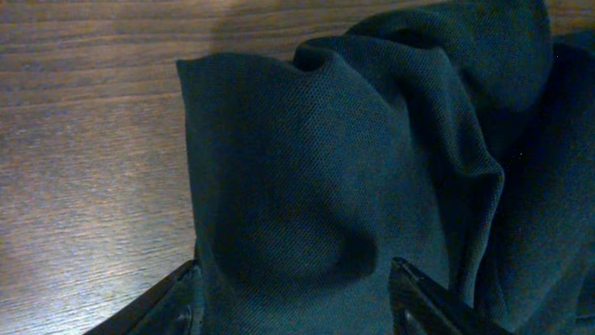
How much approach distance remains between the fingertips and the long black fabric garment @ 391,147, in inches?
~2.0 in
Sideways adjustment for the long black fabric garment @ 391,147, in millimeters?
41 mm right
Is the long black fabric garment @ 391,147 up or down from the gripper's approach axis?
up
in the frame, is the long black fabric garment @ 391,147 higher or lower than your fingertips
higher
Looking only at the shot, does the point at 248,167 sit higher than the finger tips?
yes
